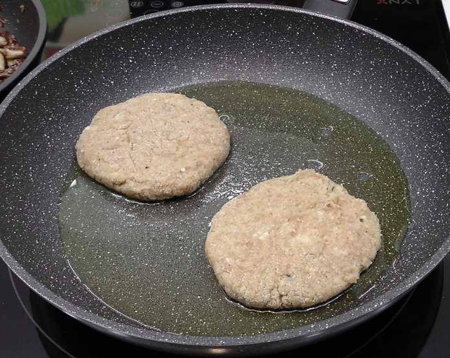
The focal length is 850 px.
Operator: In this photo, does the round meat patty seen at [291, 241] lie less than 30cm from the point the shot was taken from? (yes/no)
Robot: No.
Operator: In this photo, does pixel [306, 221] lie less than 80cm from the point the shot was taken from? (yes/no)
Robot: Yes.
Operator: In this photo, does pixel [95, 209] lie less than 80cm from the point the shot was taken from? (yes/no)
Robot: Yes.
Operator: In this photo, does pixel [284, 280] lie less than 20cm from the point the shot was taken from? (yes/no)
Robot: No.
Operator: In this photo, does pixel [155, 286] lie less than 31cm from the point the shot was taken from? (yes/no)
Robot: No.
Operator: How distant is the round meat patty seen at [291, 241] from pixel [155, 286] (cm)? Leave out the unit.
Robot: 8
